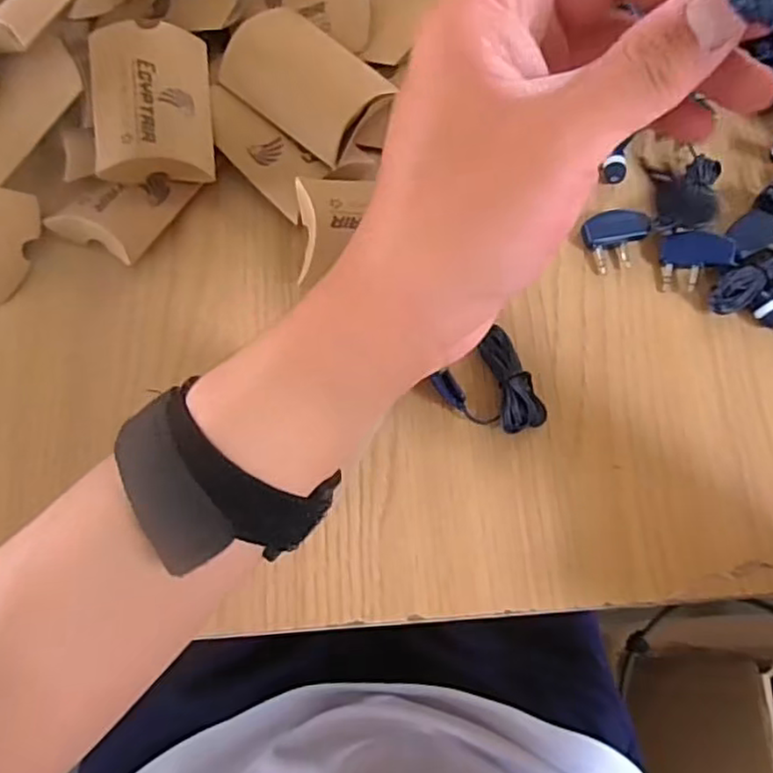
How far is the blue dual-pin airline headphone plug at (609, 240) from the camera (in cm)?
35.7
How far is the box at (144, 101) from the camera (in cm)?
34.4
